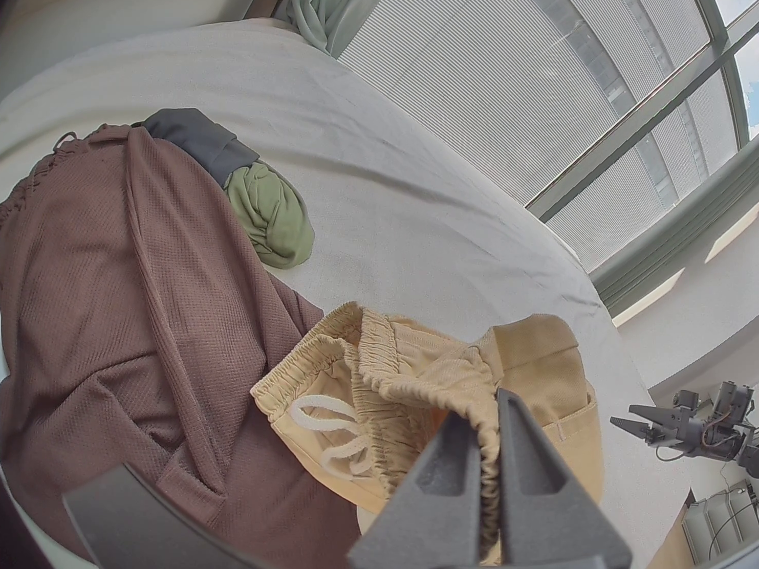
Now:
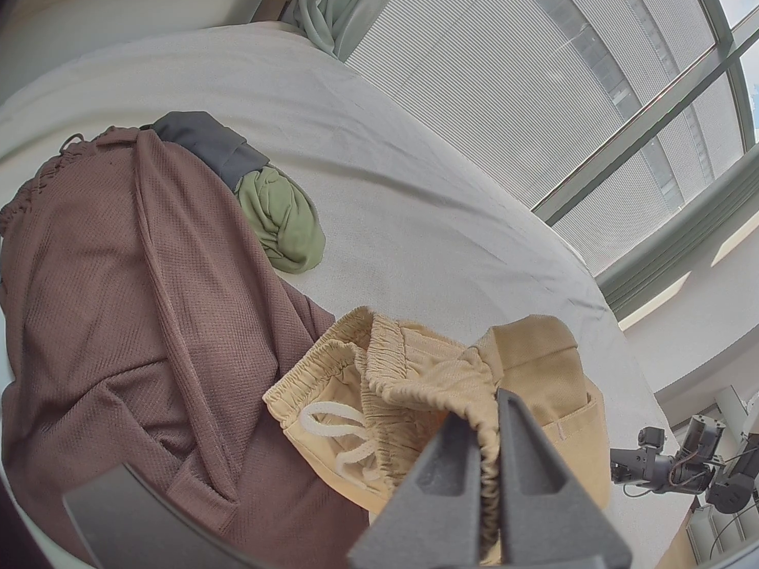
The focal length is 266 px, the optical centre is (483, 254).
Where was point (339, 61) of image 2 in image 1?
[331, 57]
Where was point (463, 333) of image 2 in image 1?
[454, 328]
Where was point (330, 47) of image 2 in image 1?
[322, 44]
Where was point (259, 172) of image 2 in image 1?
[248, 167]
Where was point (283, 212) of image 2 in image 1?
[272, 207]
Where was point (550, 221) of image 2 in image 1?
[544, 217]
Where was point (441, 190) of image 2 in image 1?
[433, 186]
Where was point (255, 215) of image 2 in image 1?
[244, 211]
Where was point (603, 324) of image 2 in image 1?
[597, 320]
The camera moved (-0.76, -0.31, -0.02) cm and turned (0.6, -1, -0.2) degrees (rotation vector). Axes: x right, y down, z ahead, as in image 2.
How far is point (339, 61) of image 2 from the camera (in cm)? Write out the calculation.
In image 1: (331, 57)
Lens distortion: too large to triangulate
Depth by eye ≈ 80.2 cm
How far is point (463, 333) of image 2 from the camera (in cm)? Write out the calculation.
In image 1: (454, 328)
Lens distortion: small
Corrected for the turn = (454, 328) rotated by (-0.6, 1, 0.2) degrees = (458, 331)
Shift in x = 458 - 463 = -5 px, too small to triangulate
Depth by eye ≈ 39.0 cm
